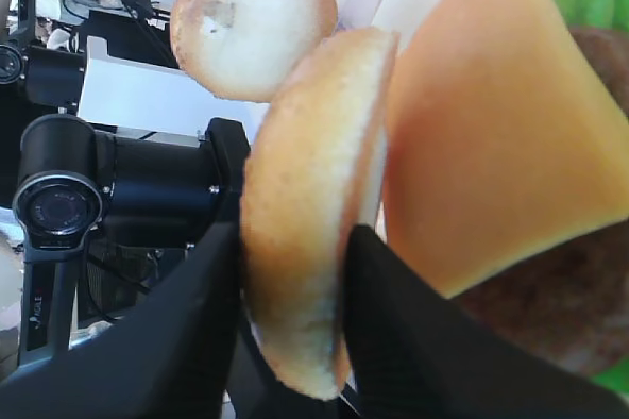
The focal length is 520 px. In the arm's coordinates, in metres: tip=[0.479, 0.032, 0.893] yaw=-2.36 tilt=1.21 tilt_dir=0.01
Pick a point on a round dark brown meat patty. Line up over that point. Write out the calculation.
Round dark brown meat patty: pixel (559, 305)
Spot straight below the gripper: (457, 270)
Offset right in the image ≈ 0.024 m
Offset up in the image ≈ -0.010 m
Image right, in the arm's axes = (cos(yaw), sin(yaw)) = (cos(-2.36), sin(-2.36)) = (-0.710, -0.704)
Image up, in the arm's axes = (-sin(yaw), cos(yaw)) = (0.704, -0.710)
Move = offset right × image right + offset up × image up = 0.024 × (-0.710, -0.704) + (-0.010) × (0.704, -0.710) = (-0.024, -0.010) m
Target = tip + move = (0.479, 0.032) + (-0.024, -0.010) = (0.455, 0.022) m
Length of the move = √((-0.024)² + (-0.010)²) = 0.026 m
Lined up already (within 0.02 m)? 0.026 ≥ 0.02, so no
